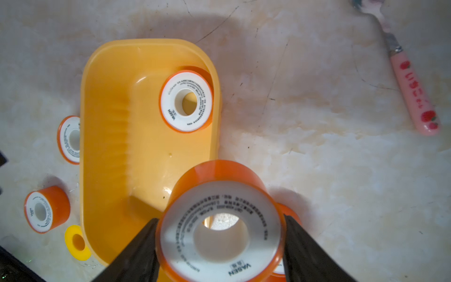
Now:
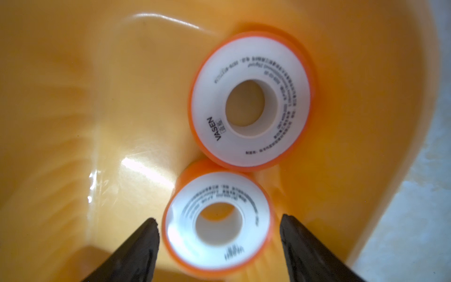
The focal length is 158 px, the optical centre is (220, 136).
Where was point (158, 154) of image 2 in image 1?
[159, 137]
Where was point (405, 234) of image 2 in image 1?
[353, 184]
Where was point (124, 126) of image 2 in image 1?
[144, 126]
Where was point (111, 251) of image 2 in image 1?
[142, 199]
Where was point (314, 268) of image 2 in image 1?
on the gripper
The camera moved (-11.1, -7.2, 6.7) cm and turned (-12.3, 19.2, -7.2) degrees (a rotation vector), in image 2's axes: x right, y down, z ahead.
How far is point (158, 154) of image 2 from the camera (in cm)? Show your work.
Same point in image 1: (159, 137)
Lens distortion: small
Corrected for the turn = (159, 137) rotated by (12.3, -19.2, 7.2) degrees = (85, 85)
Shift in x = 85 - 158 = -73 px
Pixels from centre = 85 - 220 = -135 px
Depth = (focal length · move right - pixels from centre · move ahead) / shift = (158 · (-11.1) - (-135) · 6.7) / (-73) = (-1753.8 - (-904.5)) / (-73) = -849.3 / (-73) = 11.6 cm
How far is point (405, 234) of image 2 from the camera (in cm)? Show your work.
Same point in image 1: (353, 184)
Lens distortion: small, but non-square pixels can throw off triangulation
Depth by eye ≈ 16.2 cm
